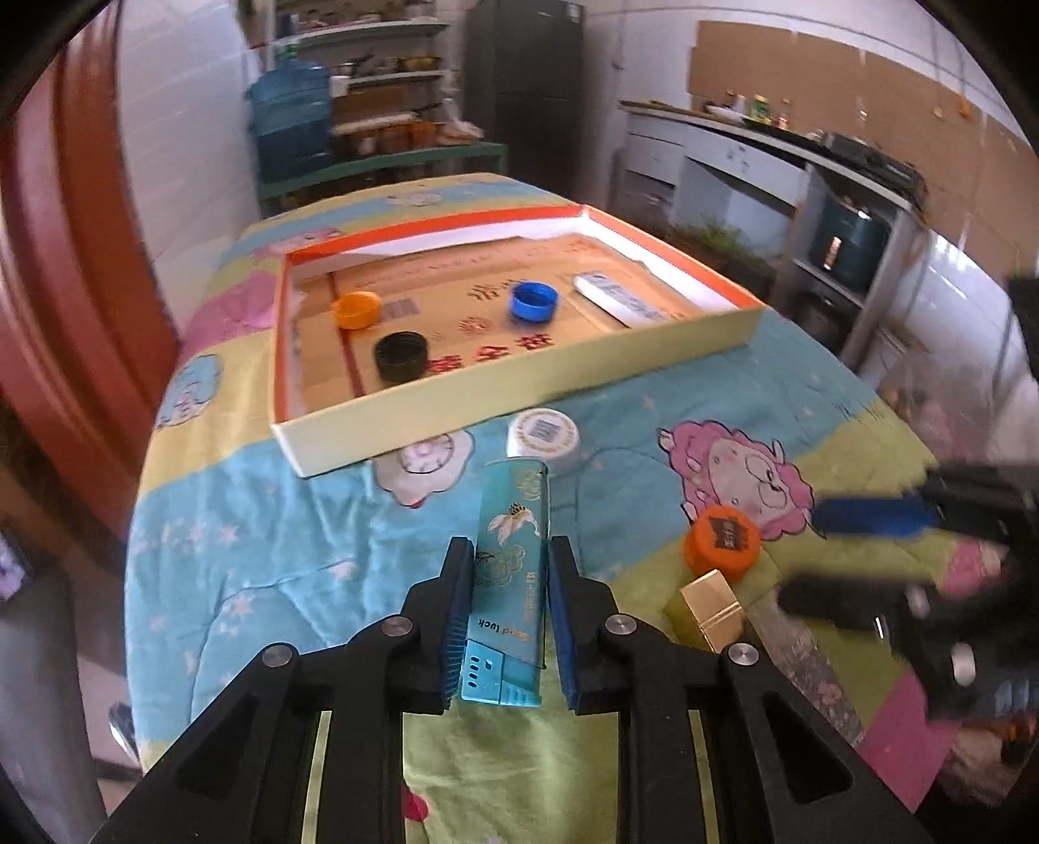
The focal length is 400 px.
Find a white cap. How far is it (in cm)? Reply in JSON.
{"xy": [546, 435], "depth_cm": 16.5}
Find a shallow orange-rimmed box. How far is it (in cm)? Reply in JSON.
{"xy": [358, 429], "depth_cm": 15.4}
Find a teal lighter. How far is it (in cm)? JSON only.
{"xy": [506, 617], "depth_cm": 10.9}
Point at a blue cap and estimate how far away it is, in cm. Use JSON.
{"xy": [536, 300], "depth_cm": 25.3}
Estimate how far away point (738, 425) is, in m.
0.19
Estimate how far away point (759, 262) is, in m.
1.12
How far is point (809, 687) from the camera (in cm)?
8.6
